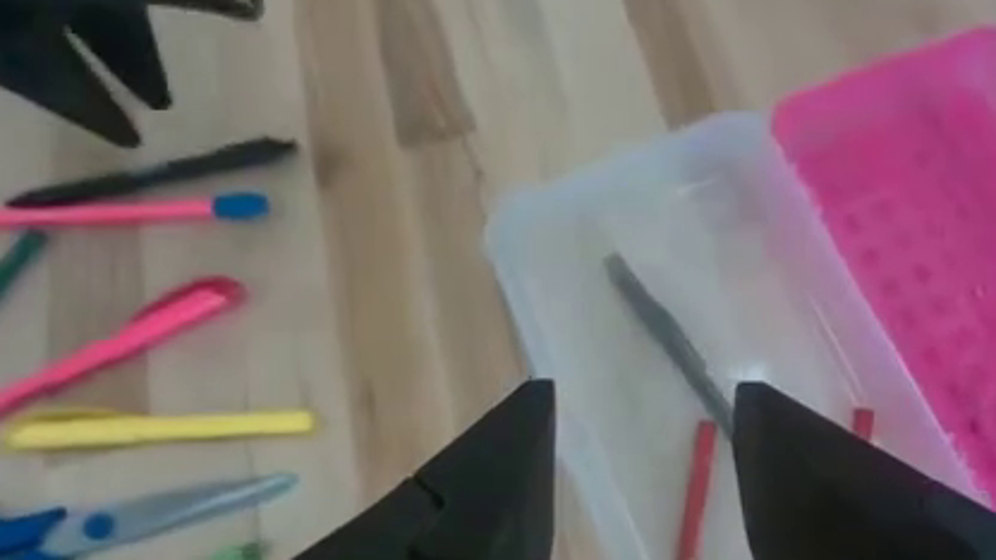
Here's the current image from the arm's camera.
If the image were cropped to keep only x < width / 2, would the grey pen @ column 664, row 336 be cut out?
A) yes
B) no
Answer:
A) yes
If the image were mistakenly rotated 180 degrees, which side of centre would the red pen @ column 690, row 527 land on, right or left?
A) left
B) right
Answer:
A) left
